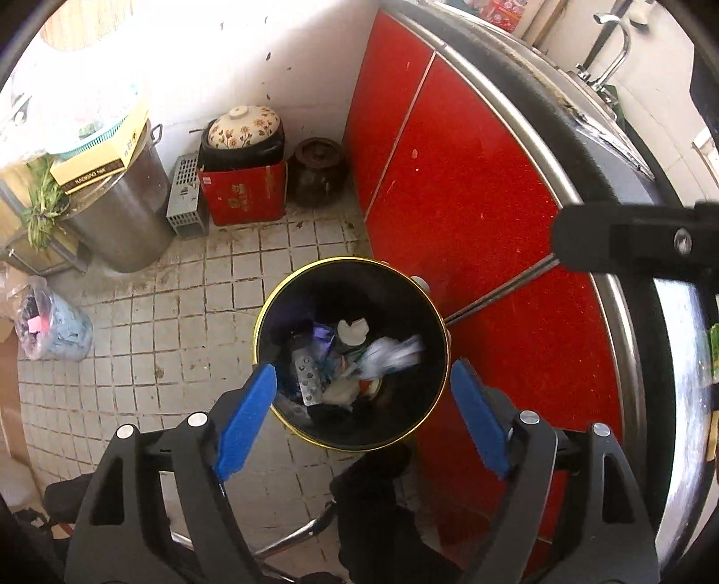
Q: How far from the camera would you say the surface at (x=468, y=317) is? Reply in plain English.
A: The camera is 400 millimeters from the surface at (x=468, y=317).
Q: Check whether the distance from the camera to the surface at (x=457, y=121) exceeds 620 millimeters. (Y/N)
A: N
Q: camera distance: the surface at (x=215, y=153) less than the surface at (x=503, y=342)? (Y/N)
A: N
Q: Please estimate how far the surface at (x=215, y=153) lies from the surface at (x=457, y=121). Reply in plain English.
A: roughly 637 millimeters
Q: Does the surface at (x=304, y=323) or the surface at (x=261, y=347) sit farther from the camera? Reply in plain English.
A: The surface at (x=304, y=323) is deeper.
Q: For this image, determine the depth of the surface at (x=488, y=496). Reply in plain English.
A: Its depth is about 355 millimeters.
